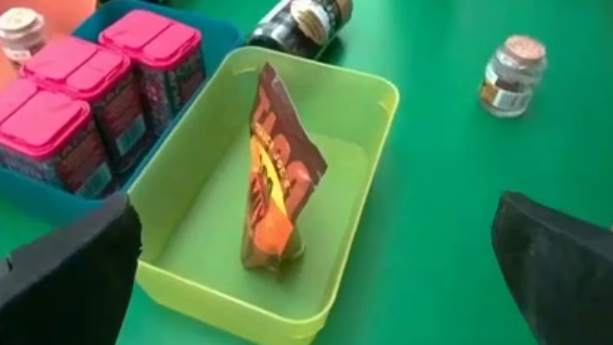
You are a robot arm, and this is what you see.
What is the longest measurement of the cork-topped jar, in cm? approximately 6.8 cm
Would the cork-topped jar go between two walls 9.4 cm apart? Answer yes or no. yes
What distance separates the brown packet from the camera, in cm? approximately 24.6 cm
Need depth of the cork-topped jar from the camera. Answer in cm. approximately 38.0 cm
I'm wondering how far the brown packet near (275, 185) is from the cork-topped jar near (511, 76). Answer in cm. approximately 24.2 cm
